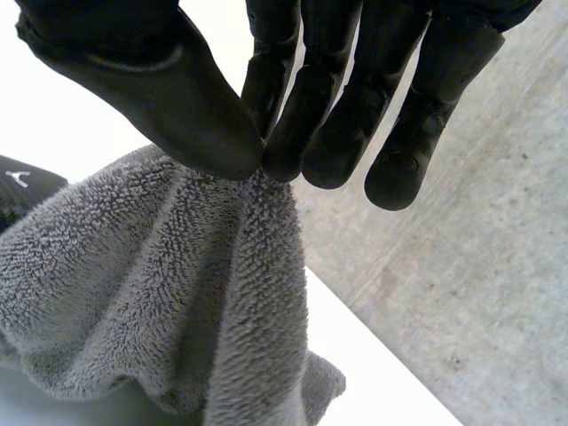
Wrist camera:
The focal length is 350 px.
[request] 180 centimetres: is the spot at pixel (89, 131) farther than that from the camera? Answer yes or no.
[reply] No
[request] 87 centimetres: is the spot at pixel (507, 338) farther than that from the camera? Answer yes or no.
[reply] No
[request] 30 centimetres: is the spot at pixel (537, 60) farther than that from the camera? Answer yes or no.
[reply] Yes
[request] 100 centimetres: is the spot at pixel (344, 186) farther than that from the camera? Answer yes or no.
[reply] No
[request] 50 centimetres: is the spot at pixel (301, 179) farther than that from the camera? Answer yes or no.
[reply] Yes
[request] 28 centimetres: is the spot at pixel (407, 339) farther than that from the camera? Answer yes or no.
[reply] Yes
